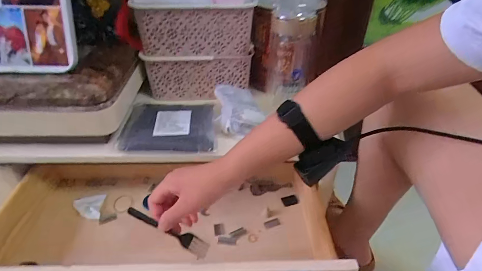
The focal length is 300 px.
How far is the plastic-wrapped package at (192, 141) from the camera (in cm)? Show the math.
Opposite edges: (117, 138), (215, 140)
True size across the view ~ 17.5 cm
Size in the image = sqrt((215 - 117)**2 + (140 - 138)**2) = 98 px
Distance = focal length * true size / size in the image = 300 * 17.5 / 98 = 53.6 cm
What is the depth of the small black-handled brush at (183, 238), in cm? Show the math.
Opposite edges: (129, 207), (205, 256)
True size across the view ~ 11.5 cm
Size in the image = sqrt((205 - 129)**2 + (256 - 207)**2) = 90 px
Distance = focal length * true size / size in the image = 300 * 11.5 / 90 = 38.3 cm
